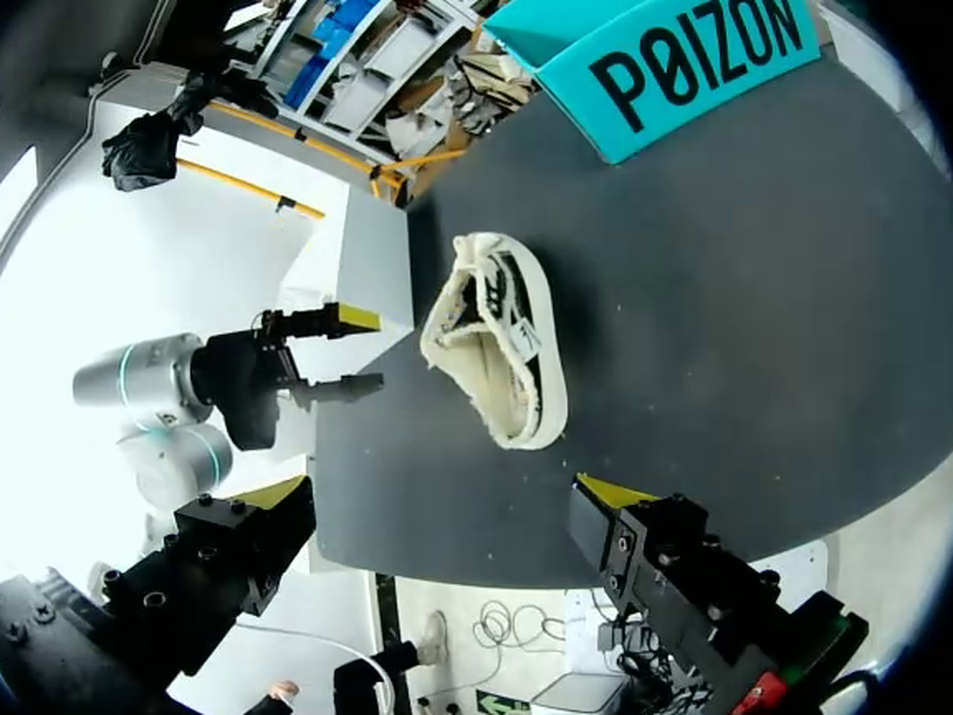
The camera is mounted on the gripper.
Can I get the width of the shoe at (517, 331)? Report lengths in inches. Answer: Approximately 5.2 inches
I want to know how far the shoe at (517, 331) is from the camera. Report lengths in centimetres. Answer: Approximately 31.0 centimetres
